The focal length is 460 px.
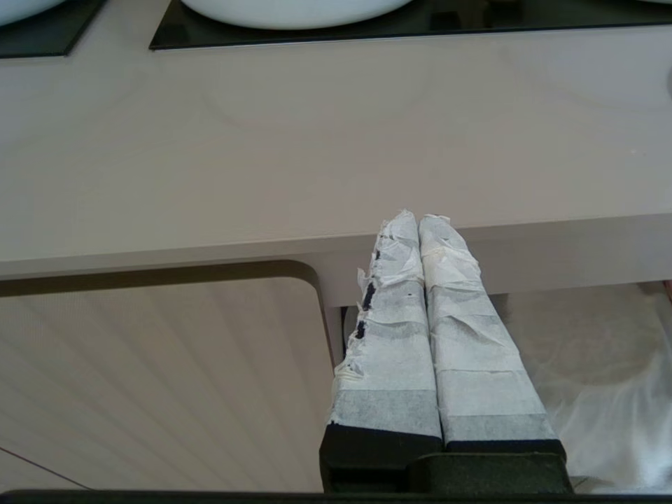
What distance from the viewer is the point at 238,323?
1.149 ft

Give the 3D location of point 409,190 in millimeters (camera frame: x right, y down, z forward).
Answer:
(52, -43, 312)

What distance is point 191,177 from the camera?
34.1 cm

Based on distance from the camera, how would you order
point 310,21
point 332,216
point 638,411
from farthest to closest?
point 638,411
point 310,21
point 332,216

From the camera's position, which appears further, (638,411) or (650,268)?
(638,411)

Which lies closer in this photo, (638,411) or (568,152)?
(568,152)

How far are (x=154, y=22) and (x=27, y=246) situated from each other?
0.31 m

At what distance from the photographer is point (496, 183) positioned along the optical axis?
0.31m

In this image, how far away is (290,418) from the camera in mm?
477

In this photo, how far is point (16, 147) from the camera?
384 mm

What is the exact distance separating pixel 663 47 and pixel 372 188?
354 millimetres

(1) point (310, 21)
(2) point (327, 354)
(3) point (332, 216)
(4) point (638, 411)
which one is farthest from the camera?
(4) point (638, 411)

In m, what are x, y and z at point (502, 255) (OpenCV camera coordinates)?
(0.114, 0.002, 0.299)

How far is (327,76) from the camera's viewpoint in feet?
1.36

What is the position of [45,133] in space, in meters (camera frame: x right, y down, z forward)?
(-0.236, -0.097, 0.394)

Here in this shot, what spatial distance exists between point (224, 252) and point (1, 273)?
14.7 cm

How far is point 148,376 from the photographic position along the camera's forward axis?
40.6 cm

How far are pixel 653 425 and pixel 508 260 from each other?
1.894 ft

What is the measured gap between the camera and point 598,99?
0.37 metres

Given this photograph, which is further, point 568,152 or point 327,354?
point 327,354

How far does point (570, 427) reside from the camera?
25.72 inches

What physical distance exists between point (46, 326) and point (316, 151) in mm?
236

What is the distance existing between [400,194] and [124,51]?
341mm
